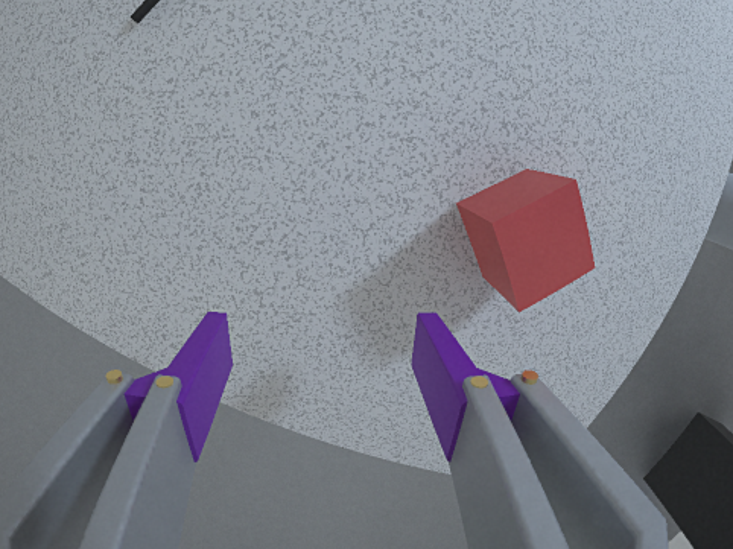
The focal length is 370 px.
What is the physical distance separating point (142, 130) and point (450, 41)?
0.466 feet

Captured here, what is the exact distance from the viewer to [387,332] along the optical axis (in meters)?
0.18

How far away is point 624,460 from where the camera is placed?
4.342 ft

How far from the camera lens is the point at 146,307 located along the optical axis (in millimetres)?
165

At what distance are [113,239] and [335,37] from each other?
0.14m

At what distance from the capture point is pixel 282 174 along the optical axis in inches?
5.88

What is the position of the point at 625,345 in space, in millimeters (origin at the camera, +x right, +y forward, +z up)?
(175, 207, -51)

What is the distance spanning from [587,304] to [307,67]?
0.19 meters

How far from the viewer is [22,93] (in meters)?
0.12

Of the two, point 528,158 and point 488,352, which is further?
point 488,352

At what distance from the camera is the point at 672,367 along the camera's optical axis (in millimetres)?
1143

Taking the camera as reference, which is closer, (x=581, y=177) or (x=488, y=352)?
(x=581, y=177)

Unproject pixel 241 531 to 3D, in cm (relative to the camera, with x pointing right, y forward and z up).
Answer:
(-47.4, 120.7, -105.8)

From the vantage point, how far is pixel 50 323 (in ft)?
2.69

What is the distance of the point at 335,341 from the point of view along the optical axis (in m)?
0.18

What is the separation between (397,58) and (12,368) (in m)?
1.52
